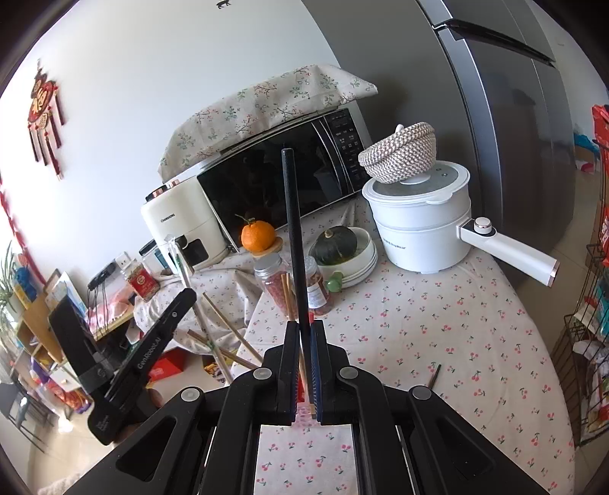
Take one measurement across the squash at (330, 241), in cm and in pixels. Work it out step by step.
True size ≈ 8.0 cm
Opposite edges: (325, 230), (342, 262)
Size in pixels = sqrt((342 - 325)^2 + (262 - 230)^2) = 36 px
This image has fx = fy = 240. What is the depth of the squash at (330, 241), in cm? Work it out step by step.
Depth = focal length * true size / size in pixels = 240 * 8.0 / 36 = 53.3 cm
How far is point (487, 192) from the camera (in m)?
0.416
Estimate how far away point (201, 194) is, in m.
0.662
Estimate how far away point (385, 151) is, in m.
0.368
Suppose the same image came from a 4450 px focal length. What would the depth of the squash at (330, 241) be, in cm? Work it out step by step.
Depth = focal length * true size / size in pixels = 4450 * 8.0 / 36 = 988.9 cm
